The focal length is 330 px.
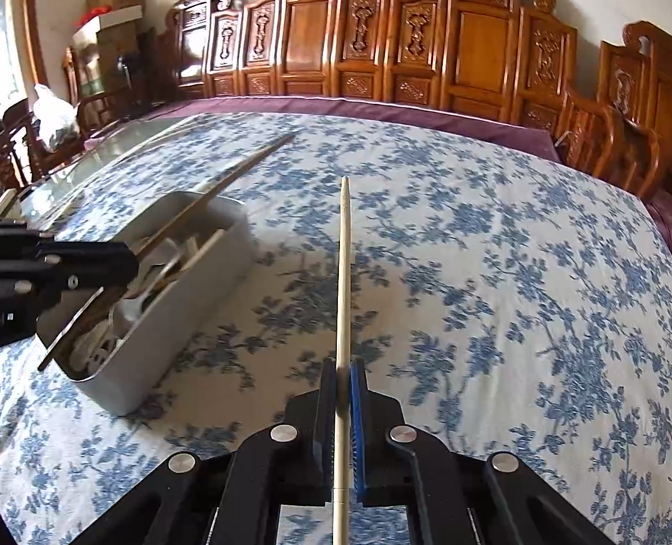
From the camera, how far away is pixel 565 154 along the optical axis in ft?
2.55

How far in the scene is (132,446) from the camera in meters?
0.17

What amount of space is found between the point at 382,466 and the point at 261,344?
18.2cm

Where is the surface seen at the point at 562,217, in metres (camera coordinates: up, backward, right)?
(0.077, -0.353, 0.299)

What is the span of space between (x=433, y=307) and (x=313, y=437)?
19.6cm

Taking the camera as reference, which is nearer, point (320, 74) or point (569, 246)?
point (569, 246)

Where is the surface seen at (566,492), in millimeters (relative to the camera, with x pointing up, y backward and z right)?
(-141, -135, 150)

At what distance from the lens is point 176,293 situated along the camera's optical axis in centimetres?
21.4

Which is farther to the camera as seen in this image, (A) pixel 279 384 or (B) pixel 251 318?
(B) pixel 251 318

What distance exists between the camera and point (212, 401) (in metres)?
0.20

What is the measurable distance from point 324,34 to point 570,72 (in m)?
0.96

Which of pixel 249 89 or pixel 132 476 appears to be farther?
pixel 249 89

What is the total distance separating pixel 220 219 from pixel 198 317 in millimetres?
109

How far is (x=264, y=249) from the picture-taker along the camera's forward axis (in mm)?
318

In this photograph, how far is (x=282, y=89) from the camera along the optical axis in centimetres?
128.1

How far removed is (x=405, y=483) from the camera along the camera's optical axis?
0.06 m

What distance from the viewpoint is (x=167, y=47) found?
4.549 feet

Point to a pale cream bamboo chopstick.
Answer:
[344, 271]
